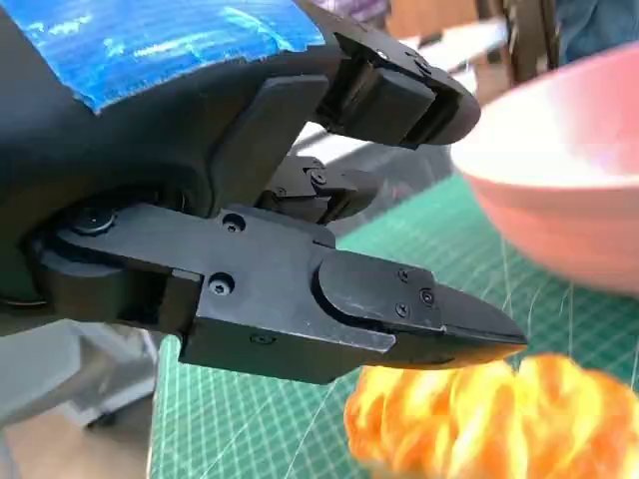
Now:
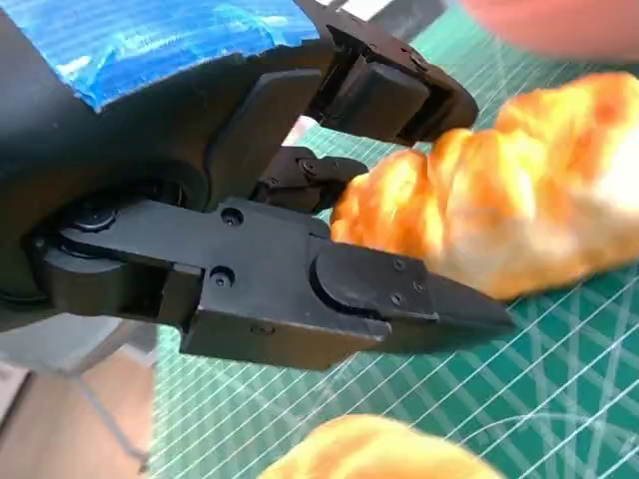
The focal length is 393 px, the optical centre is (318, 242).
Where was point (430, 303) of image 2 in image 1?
on the gripper
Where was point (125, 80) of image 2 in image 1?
moved
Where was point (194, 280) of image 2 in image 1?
on the gripper
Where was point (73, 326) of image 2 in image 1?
[16, 372]
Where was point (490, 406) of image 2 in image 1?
out of view
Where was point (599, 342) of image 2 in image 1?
out of view
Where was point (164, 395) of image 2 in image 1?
out of view
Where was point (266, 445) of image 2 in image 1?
out of view
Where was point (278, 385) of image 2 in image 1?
out of view
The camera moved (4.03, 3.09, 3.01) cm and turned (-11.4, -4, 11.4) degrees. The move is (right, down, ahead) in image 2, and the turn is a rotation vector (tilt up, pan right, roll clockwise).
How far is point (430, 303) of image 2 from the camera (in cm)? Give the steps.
Match in image 1: it moves with the camera, so can't triangulate
Depth: about 8.2 cm
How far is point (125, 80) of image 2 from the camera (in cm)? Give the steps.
Match in image 1: it moved, so can't triangulate
Depth: about 5.2 cm
